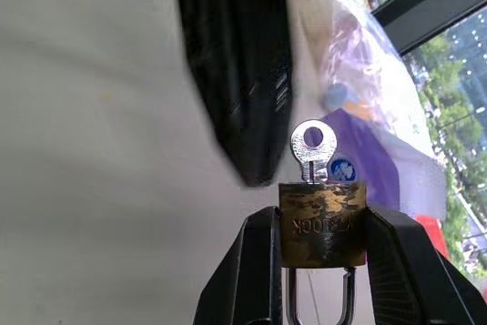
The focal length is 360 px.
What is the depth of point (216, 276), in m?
0.070
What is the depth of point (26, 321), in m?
0.136
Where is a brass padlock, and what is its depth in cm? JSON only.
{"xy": [323, 223], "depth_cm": 9.4}
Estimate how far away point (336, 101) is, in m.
0.402
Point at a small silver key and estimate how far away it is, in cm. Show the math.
Location: (312, 148)
Edges: (290, 145), (331, 156)
Apparent span = sqrt((331 - 290)**2 + (156 - 145)**2) = 42 px
True span ~ 1.2 cm
Depth = focal length * true span / apparent span = 360 * 1.2 / 42 = 10.3 cm
